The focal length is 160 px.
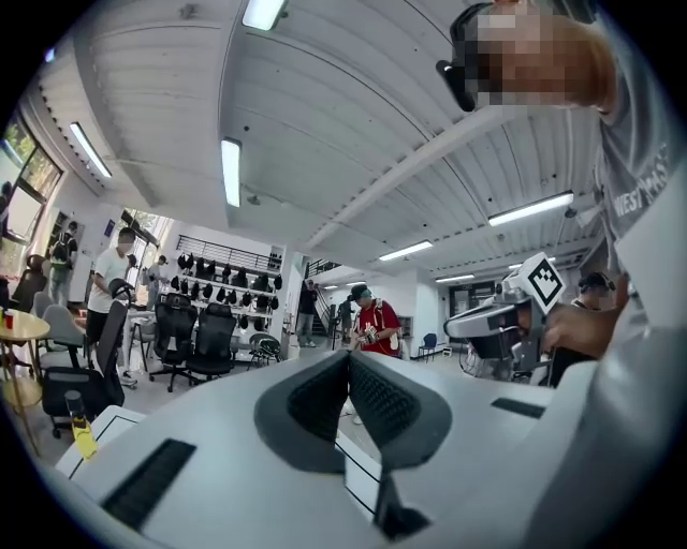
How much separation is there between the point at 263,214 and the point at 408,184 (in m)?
2.617

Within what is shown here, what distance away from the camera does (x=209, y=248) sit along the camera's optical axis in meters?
6.699

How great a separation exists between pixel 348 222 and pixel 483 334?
2994mm

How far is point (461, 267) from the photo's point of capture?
440.1cm

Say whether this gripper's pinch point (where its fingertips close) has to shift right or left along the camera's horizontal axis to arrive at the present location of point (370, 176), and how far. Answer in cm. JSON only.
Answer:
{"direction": "right", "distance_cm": 32.4}

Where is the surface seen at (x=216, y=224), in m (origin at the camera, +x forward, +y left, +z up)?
(2.941, 2.820, 1.071)

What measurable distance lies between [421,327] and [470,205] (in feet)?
12.208

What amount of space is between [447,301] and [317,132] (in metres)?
6.118

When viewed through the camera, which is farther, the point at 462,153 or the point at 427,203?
the point at 427,203

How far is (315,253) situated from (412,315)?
3354mm

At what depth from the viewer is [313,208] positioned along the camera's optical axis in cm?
265.9

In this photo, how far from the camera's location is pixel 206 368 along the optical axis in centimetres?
125.1

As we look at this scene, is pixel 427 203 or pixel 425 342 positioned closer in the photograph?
pixel 427 203

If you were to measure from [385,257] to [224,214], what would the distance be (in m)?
3.458

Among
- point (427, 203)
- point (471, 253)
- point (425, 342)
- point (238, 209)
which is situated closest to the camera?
point (427, 203)

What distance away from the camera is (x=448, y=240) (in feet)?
10.009

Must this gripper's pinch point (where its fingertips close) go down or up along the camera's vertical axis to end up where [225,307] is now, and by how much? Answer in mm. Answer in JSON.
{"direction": "down", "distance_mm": 429}

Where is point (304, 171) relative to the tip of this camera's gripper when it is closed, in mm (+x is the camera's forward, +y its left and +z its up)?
(1751, 530, 1377)

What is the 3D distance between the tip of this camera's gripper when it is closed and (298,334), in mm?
4170

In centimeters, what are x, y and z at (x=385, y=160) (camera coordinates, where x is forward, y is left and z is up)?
(161.0, -47.0, 129.8)

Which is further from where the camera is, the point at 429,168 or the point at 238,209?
the point at 238,209

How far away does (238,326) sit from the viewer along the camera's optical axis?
258.2 cm

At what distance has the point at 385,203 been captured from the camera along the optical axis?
2.337 m

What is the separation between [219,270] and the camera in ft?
8.501

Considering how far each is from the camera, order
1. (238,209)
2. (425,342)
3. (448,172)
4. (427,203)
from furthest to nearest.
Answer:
(425,342)
(238,209)
(427,203)
(448,172)

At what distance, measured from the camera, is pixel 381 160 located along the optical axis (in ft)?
5.318

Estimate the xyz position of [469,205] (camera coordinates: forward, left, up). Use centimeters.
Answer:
(202.0, -191.0, 104.4)
